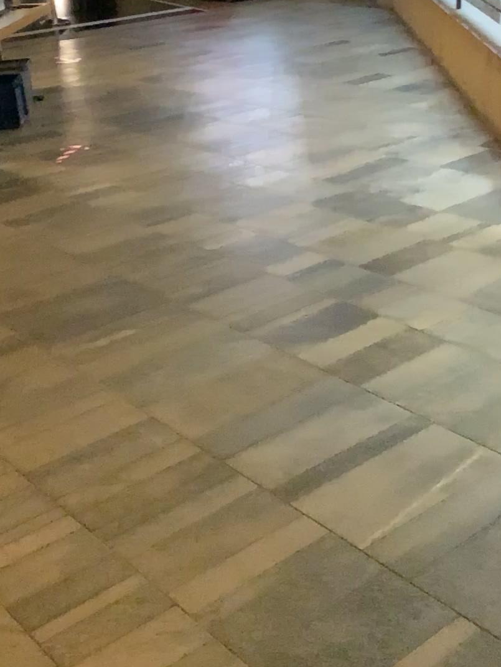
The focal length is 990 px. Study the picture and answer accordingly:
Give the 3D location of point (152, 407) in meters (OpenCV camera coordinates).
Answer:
(-0.32, 0.24, 3.25)

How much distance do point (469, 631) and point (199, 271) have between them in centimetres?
238

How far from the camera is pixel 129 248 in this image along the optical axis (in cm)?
461

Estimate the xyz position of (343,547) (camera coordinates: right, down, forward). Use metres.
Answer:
(0.24, 0.54, 2.54)

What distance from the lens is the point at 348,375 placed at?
336 centimetres

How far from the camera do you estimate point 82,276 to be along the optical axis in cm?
435

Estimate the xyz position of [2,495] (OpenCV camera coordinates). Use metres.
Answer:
(-0.70, 0.46, 2.84)

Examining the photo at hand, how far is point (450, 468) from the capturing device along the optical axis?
2.82 metres

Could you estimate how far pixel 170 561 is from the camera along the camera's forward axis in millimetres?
2534

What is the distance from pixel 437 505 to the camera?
2668 millimetres

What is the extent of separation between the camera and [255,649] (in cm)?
223

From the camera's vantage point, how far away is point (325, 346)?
3563mm

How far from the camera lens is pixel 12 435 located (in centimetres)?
315
